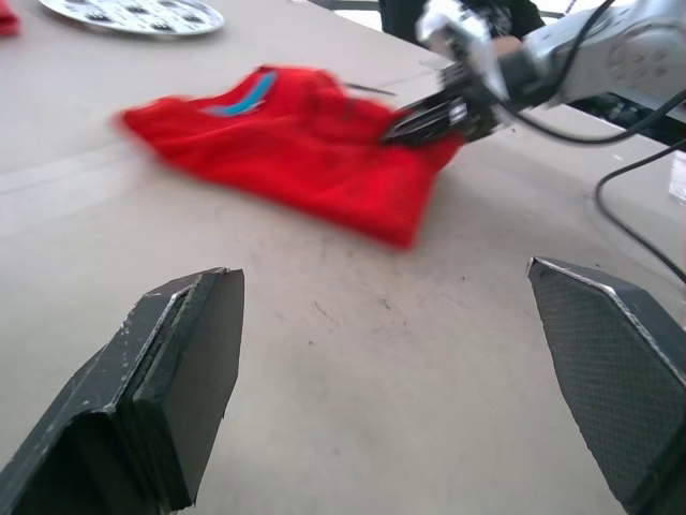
which one closer to camera, the spot at x=458, y=152 or the spot at x=81, y=146? the spot at x=81, y=146
Depth reading at the spot at x=413, y=220? approx. 10.8 inches
Could you estimate how far the spot at x=566, y=48 is from the camera? approx. 11.8 inches
What is the depth value of the spot at x=658, y=34? approx. 10.7 inches
Compare the depth of the spot at x=396, y=467 and the spot at x=170, y=149. Which is farther? the spot at x=170, y=149
